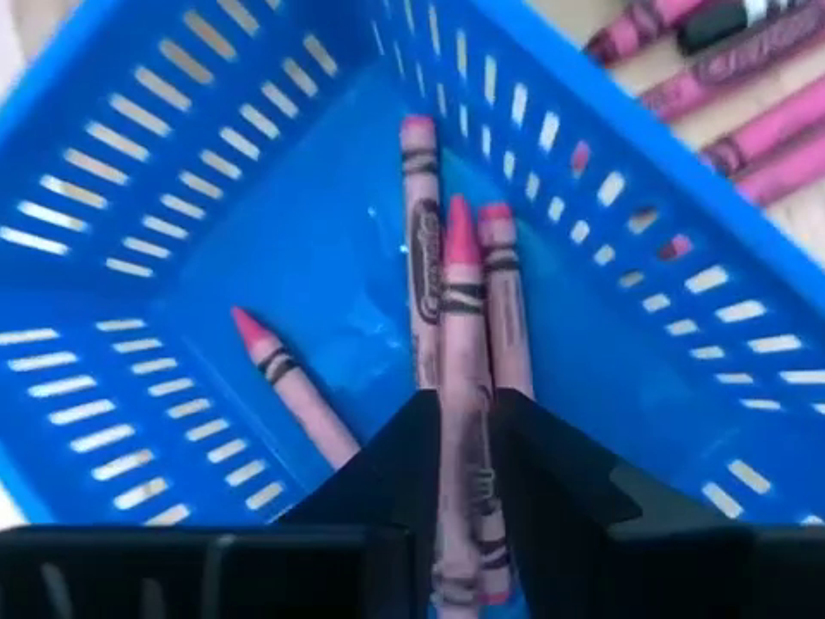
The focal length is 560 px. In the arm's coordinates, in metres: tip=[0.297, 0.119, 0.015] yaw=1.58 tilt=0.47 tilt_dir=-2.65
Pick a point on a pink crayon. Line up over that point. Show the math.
Pink crayon: pixel (463, 327)
Going straight down, the gripper lands at: (476, 408)
Gap right in the picture: about -0.003 m
Gap up in the picture: about 0.016 m
Picture right, in the arm's axes = (cos(yaw), sin(yaw)) = (cos(1.58), sin(1.58)) = (-0.009, 1.000)
Picture up, in the arm's axes = (-sin(yaw), cos(yaw)) = (-1.000, -0.009)
Move = gap right * picture right + gap up * picture up = -0.003 * (-0.009, 1.000) + 0.016 * (-1.000, -0.009) = (-0.016, -0.003) m
New position = tip + move = (0.297, 0.119) + (-0.016, -0.003) = (0.281, 0.116) m
Distance to move = sqrt((-0.016)^2 + (-0.003)^2) = 0.016 m
Already lined up (within 0.02 m)? 0.016 < 0.02, so yes
